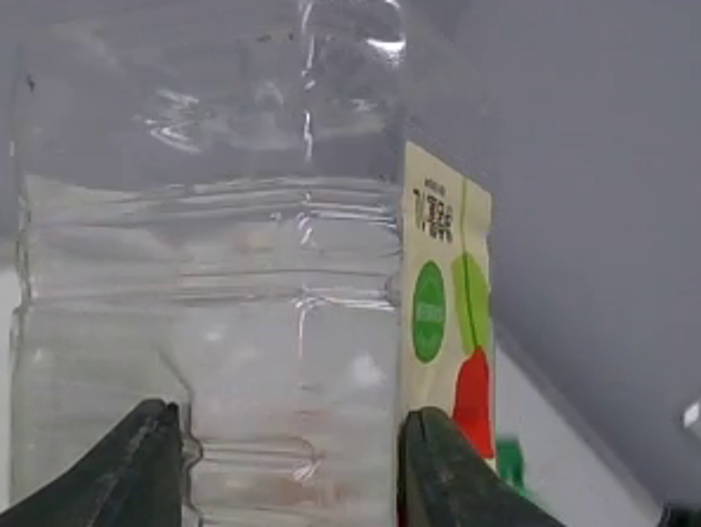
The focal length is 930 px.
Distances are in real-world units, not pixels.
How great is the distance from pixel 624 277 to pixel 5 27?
0.573 m

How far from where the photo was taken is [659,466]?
0.867 m

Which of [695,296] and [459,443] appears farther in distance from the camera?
[695,296]

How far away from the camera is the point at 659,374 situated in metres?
0.849

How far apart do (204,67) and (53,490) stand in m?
0.079

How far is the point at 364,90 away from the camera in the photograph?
15.1 cm

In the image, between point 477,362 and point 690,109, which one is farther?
point 690,109

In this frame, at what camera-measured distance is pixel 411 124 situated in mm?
150

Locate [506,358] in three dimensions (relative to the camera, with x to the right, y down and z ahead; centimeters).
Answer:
(15.4, 9.4, 91.4)

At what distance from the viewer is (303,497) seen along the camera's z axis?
0.446 feet

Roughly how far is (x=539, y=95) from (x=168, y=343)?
2.638 feet

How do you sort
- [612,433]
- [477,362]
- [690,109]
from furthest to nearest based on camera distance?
1. [612,433]
2. [690,109]
3. [477,362]

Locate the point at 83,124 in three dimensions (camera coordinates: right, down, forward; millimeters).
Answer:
(-45, -23, 155)

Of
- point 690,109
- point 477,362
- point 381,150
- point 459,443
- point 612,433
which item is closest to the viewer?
point 459,443

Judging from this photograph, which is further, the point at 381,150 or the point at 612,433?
the point at 612,433

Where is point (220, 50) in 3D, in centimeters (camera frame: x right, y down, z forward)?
(-2.2, -3.5, 15.6)

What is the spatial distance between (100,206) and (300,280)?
0.038m

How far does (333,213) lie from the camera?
0.145 meters

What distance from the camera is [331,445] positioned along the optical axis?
13.7cm

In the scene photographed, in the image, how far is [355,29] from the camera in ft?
0.507

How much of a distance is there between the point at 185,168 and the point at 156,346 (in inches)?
1.16

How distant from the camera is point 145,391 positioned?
0.485 ft
